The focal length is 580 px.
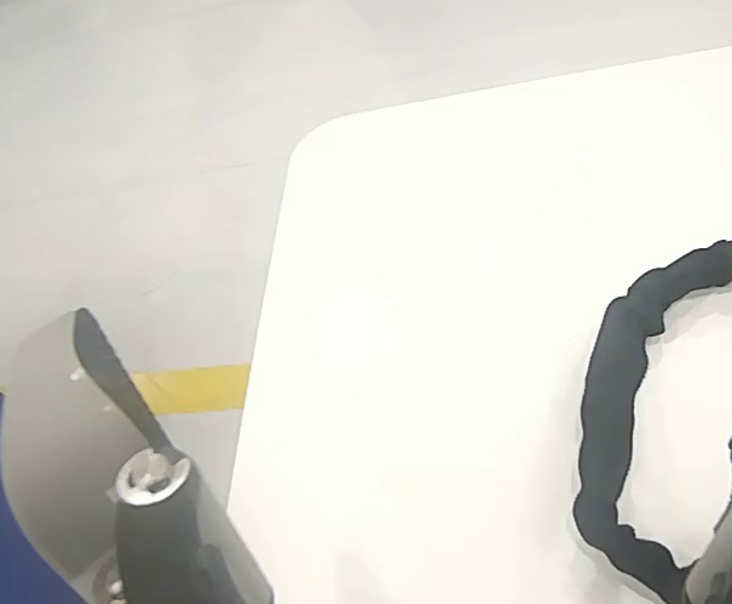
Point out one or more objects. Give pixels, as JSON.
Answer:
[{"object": "chain lock", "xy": [594, 412]}]

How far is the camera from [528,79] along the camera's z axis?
4.921 feet

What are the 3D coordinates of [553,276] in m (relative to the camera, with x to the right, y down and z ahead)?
(0.121, -0.017, 0.365)

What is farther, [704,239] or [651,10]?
[651,10]

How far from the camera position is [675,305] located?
1.060ft

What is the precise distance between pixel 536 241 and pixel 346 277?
136mm

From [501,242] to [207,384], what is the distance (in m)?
1.005

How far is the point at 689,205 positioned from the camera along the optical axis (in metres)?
0.362

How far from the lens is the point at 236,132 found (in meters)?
1.726

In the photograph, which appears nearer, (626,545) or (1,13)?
(626,545)

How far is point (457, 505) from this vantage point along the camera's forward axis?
301 mm

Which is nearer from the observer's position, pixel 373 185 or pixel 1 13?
pixel 373 185

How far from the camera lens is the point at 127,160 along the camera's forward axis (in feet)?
5.915

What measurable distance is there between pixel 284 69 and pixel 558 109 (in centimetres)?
153.7

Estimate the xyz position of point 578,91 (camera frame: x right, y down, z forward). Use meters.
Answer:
(0.173, -0.173, 0.456)

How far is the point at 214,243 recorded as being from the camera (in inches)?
58.86

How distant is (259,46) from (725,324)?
1922mm

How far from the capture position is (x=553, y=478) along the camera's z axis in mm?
290
